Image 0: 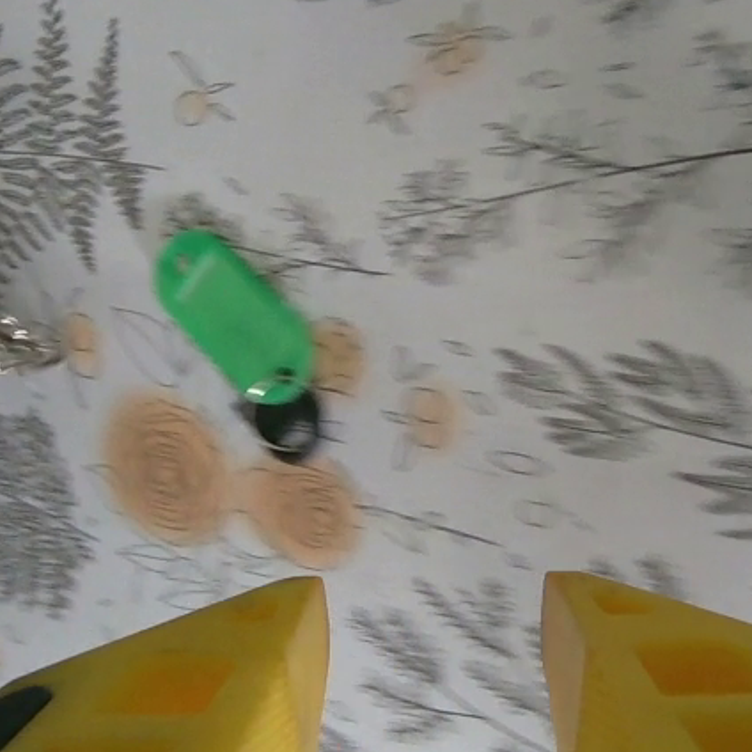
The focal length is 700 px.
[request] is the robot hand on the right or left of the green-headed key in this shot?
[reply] Right
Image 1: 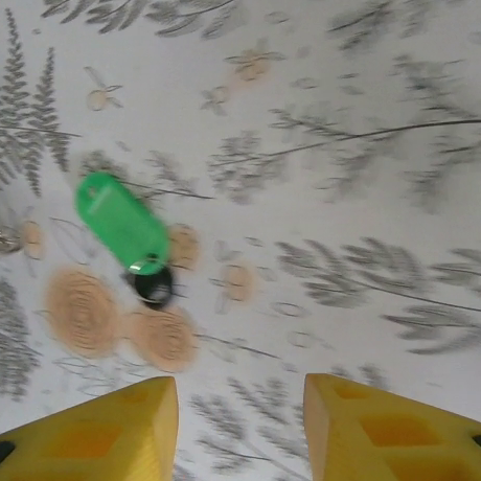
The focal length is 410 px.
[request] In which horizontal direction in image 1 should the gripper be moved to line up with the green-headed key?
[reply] Left
